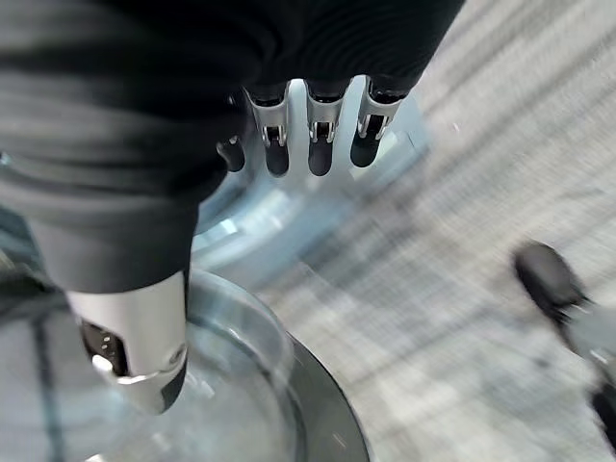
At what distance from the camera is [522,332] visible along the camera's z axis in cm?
53.1

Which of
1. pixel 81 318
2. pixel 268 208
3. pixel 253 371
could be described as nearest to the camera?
pixel 81 318

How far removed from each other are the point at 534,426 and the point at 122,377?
0.709m

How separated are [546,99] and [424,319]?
44.2cm

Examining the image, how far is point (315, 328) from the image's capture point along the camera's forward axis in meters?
0.705

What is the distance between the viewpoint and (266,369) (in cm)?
15.5

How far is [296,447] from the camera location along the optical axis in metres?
0.149

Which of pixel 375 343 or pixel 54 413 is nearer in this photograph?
pixel 54 413

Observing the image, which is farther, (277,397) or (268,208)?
(268,208)

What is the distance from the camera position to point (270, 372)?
0.156 metres

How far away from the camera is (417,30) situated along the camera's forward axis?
0.077 m

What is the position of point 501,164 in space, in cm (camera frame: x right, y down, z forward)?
(37.7, -14.7, 54.7)

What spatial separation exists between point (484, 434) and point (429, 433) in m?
0.095

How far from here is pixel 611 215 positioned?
18.77 inches

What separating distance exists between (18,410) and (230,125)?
8.58 inches

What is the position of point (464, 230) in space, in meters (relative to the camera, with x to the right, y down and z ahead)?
(0.322, -0.028, 0.569)

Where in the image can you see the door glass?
[221,386]

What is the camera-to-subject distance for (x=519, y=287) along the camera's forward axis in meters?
0.532
